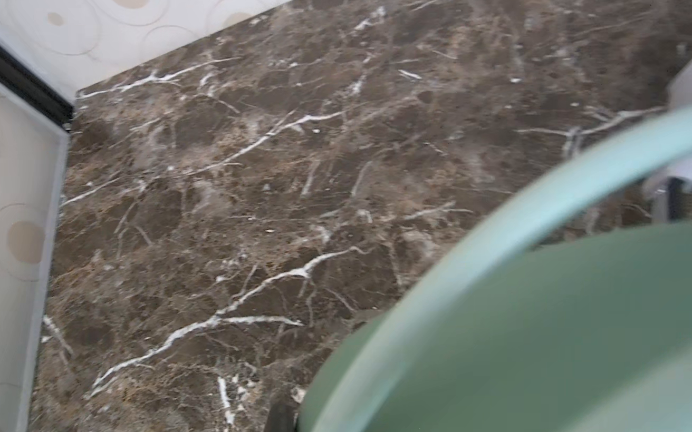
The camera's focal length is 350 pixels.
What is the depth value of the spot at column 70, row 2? Somewhere near 42.3 centimetres.
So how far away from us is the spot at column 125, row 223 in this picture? About 40.1 centimetres from the camera.
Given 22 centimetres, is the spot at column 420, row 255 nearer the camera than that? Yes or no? No
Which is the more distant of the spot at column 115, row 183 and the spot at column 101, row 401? Farther: the spot at column 115, row 183
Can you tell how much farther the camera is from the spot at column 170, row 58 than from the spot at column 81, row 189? I'd say 6.6 centimetres.
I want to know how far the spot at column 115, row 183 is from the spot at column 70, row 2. Looks like 22.9 centimetres.
